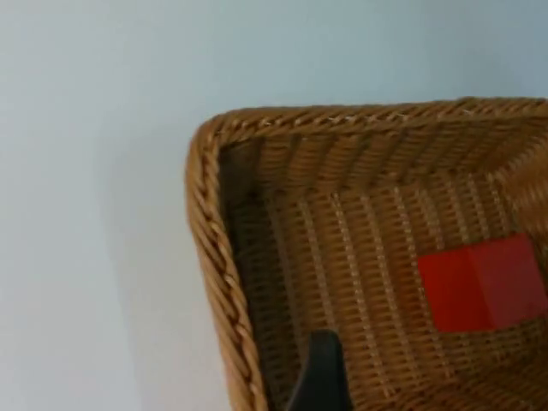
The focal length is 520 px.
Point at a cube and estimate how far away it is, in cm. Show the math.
Position in the image: (484, 282)
Opposite edges: (474, 245), (494, 329)
Apparent size = sqrt((494 - 474)^2 + (329 - 245)^2) = 86 px
True size ≈ 5.0 cm
Distance = focal length * true size / apparent size = 520 * 5.0 / 86 = 30.2 cm
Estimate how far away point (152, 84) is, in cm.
31.2
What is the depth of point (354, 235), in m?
0.335
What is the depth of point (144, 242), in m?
0.285
